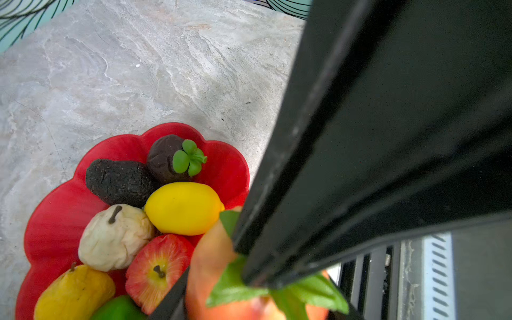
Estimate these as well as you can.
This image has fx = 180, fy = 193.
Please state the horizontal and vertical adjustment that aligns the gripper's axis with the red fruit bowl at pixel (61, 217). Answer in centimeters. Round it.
Go 22 cm to the left and 5 cm down.
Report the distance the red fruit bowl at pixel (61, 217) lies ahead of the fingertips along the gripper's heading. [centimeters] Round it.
About 9 cm along the axis.
